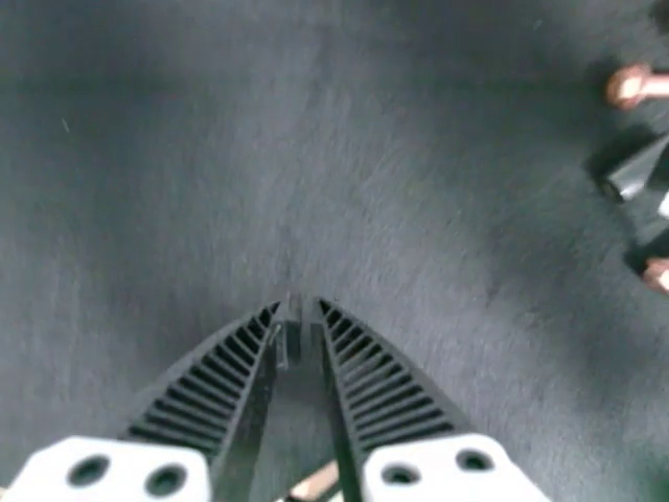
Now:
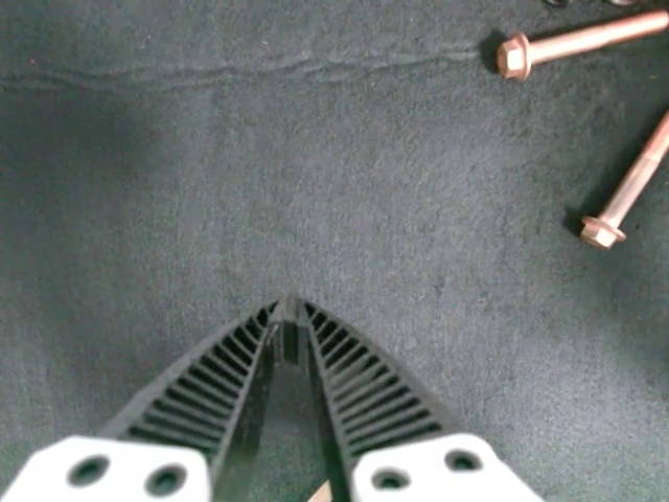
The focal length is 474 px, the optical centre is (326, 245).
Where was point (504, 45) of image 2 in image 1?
[619, 72]
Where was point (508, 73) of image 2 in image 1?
[615, 101]
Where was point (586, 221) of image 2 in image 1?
[653, 261]
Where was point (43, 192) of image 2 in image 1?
[123, 110]
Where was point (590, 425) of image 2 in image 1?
[603, 459]
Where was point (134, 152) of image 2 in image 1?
[225, 92]
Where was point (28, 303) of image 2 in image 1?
[79, 218]
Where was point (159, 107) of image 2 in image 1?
[262, 53]
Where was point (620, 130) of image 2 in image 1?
out of view
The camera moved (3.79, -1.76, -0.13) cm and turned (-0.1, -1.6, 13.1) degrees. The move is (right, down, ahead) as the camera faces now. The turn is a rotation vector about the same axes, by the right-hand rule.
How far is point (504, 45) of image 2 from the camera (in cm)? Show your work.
Same point in image 1: (619, 72)
Lens distortion: small
With the camera's turn undone = (619, 72) rotated by (0.1, 1.6, -13.1) degrees = (590, 4)
Disparity in x = 590 - 504 = 86 px
Pixels from centre = 590 - 326 = 264 px
Depth = (focal length * move right - pixels from centre * move ahead) / disparity = (474 * 3.79 - 264 * (-0.13)) / 86 = (1796.46 - (-34.32)) / 86 = 1830.78 / 86 = 21.3 cm
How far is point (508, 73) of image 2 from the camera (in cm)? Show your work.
Same point in image 1: (615, 101)
Lens distortion: small
With the camera's turn undone = (615, 101) rotated by (0.1, 1.6, -13.1) degrees = (592, 33)
Disparity in x = 592 - 508 = 84 px
Pixels from centre = 592 - 326 = 266 px
Depth = (focal length * move right - pixels from centre * move ahead) / disparity = (474 * 3.79 - 266 * (-0.13)) / 84 = (1796.46 - (-34.58)) / 84 = 1831.04 / 84 = 21.8 cm
